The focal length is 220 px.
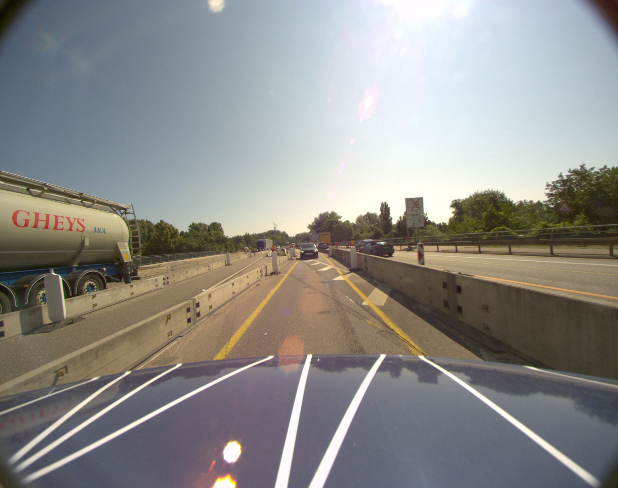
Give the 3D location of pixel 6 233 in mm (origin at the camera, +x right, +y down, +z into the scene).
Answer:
(-7194, -315, 5146)

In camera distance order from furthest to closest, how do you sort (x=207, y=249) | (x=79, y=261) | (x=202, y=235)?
(x=202, y=235) → (x=207, y=249) → (x=79, y=261)

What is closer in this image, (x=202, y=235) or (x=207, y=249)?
(x=207, y=249)

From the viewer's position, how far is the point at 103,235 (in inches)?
311

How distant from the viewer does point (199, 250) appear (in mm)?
58851

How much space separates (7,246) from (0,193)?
4.55ft

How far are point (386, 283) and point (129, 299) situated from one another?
879cm

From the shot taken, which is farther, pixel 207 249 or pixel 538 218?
pixel 207 249

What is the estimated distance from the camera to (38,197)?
21.3 feet

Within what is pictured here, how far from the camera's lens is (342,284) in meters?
8.84

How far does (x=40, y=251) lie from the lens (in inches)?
234

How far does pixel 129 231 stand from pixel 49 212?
148 inches

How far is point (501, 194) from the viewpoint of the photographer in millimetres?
61866

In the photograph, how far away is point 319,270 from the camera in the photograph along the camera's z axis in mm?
13630

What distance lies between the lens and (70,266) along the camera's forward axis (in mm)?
7186

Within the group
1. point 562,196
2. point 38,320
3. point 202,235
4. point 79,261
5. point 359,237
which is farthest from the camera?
point 202,235

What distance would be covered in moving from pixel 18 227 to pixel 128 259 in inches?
162

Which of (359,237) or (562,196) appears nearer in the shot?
(562,196)

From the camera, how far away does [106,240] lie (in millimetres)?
8075

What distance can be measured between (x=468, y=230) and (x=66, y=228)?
3026cm

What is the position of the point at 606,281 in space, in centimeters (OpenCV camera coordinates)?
(880, 103, 645)

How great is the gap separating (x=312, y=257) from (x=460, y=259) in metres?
13.9

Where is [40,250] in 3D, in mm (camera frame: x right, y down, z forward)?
(-7379, 116, 5927)
